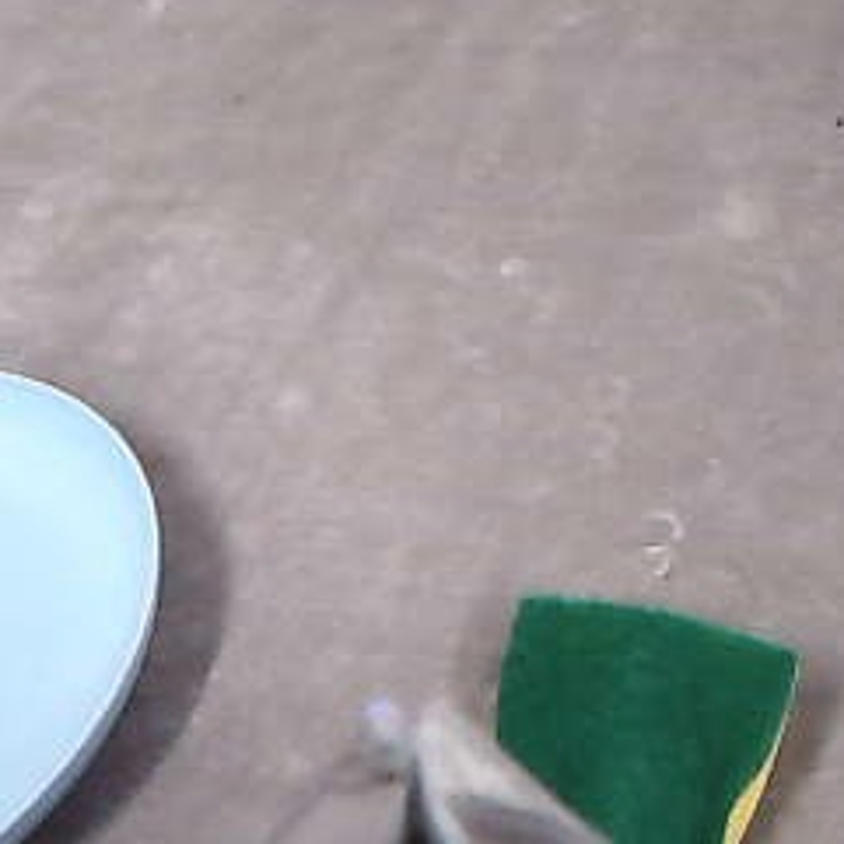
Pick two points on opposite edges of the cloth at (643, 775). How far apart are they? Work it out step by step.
Actual span ≈ 6.2 cm
Opposite edges: (491, 734), (762, 807)
Span in pixels = √((762 - 491)² + (807 - 734)²) = 281 px
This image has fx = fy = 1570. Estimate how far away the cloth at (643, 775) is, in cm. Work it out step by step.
Depth = focal length × actual span / span in pixels = 1570 × 6.2 / 281 = 34.6 cm
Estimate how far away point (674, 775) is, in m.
0.345
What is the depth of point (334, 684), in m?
0.416
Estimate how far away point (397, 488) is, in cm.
45.8
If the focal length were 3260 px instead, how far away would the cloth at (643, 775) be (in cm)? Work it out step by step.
Depth = focal length × actual span / span in pixels = 3260 × 6.2 / 281 = 71.9 cm
